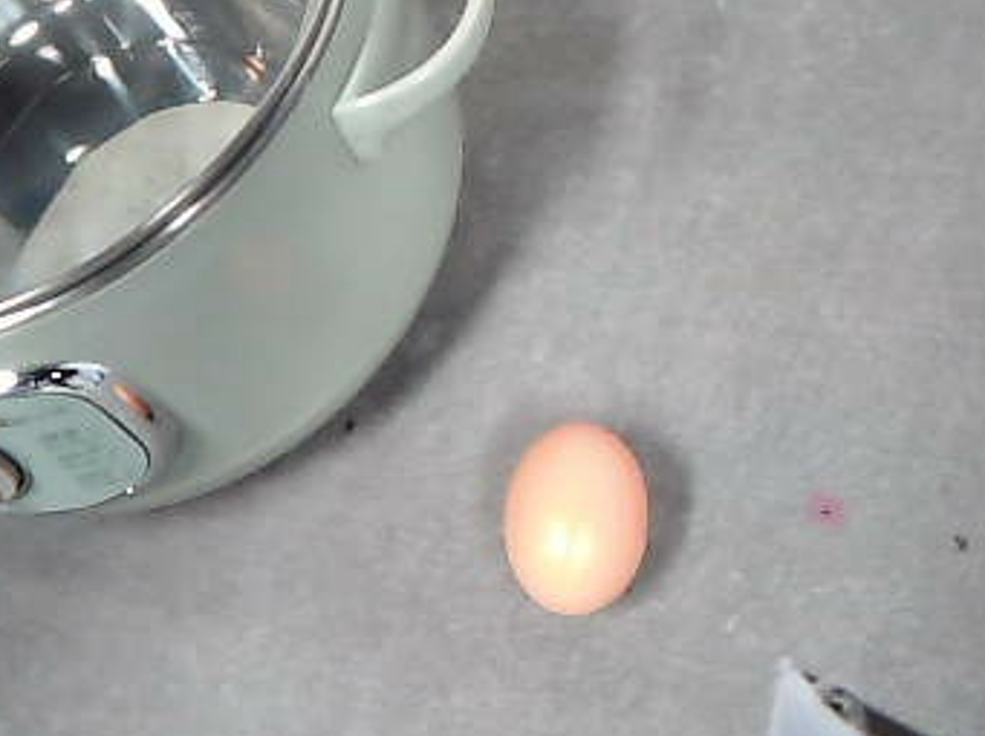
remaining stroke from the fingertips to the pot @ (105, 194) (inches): 15.1
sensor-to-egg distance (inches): 14.8
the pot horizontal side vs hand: left
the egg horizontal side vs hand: right
